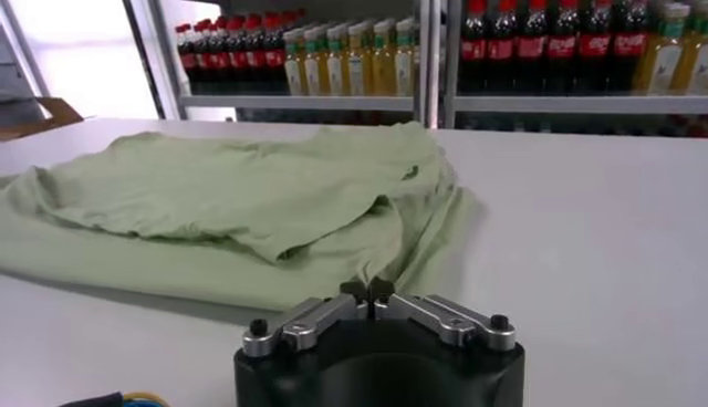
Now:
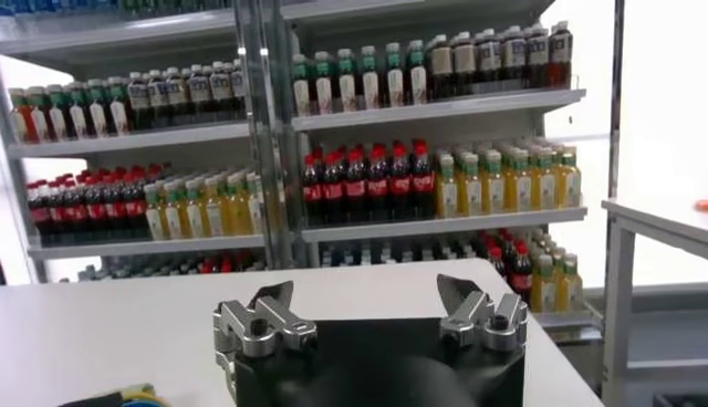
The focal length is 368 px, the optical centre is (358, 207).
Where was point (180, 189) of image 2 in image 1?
[320, 38]
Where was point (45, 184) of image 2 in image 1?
[190, 28]
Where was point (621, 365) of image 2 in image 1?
out of view
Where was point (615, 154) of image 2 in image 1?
out of view
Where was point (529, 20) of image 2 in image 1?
out of view
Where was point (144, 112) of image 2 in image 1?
out of view
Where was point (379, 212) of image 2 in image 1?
[555, 81]
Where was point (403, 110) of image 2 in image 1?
out of view
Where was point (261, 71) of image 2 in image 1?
out of view
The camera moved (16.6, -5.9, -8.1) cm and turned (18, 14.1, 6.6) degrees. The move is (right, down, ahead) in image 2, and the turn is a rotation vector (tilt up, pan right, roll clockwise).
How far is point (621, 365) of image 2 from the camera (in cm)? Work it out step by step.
In image 1: out of view, so can't triangulate
Estimated depth ≈ 100.3 cm
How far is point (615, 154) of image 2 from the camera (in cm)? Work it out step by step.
In image 1: out of view, so can't triangulate
Estimated depth ≈ 96.9 cm
